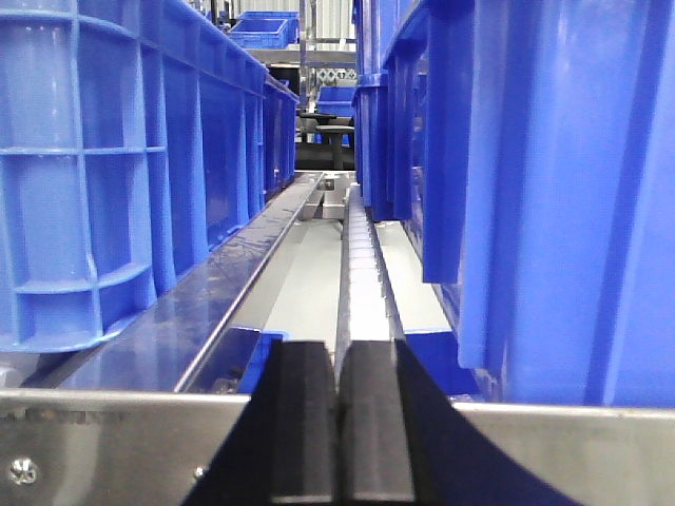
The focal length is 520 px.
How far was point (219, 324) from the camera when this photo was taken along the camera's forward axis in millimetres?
242

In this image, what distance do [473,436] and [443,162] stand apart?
0.709 feet

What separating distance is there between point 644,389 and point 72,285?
0.223 metres

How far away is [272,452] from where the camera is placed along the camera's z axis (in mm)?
76

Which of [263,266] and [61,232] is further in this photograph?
[263,266]

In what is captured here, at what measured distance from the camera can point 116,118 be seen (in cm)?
23.7

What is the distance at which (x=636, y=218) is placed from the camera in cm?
16.8

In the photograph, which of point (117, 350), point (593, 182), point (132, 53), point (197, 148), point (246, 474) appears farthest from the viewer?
point (197, 148)

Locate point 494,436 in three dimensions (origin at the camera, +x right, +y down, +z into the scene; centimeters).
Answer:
(5.3, 6.7, 17.5)

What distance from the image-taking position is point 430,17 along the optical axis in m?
0.262

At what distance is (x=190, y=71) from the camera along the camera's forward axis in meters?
0.326

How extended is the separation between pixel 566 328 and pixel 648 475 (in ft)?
0.179

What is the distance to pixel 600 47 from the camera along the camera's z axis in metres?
0.157

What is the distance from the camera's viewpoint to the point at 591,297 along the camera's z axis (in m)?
0.180

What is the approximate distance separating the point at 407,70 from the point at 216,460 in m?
0.422

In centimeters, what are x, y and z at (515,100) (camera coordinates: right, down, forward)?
(5.9, -4.5, 17.2)

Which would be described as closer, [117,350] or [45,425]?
[45,425]

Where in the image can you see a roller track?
(359, 265)
